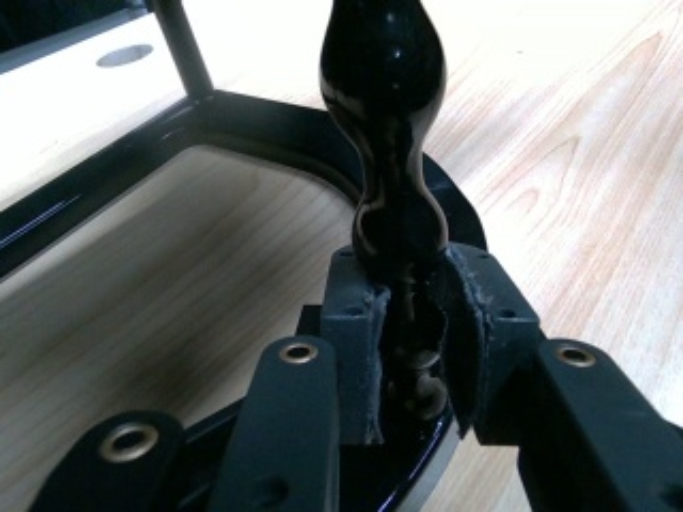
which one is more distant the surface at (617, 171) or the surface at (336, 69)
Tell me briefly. The surface at (617, 171), by depth.
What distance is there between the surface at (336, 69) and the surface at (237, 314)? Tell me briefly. 122 mm or so.
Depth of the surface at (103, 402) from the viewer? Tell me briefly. The depth is 159 mm.
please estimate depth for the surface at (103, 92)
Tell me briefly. Looks like 360 mm.
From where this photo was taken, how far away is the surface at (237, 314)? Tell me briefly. The surface at (237, 314) sits about 177 mm away.
